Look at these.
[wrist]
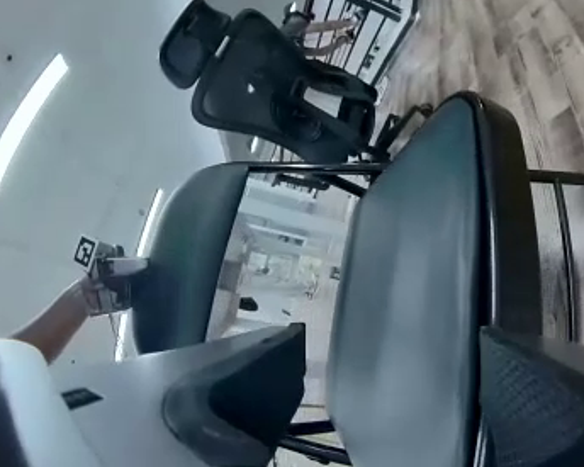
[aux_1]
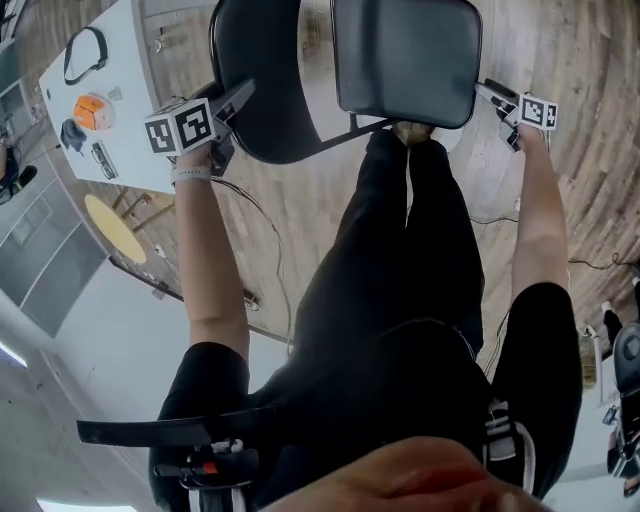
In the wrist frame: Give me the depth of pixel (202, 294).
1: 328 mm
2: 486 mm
2

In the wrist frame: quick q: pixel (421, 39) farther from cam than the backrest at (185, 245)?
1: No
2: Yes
2

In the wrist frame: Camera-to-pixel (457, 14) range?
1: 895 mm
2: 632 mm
1

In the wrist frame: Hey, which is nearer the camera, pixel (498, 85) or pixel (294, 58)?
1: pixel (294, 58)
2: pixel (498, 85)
2

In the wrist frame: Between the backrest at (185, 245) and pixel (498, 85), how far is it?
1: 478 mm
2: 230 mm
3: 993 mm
3

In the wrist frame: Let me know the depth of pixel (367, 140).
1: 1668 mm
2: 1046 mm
2

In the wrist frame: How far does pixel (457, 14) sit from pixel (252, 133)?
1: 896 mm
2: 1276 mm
2

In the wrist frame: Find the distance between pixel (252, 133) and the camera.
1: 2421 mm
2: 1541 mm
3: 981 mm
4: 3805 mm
3

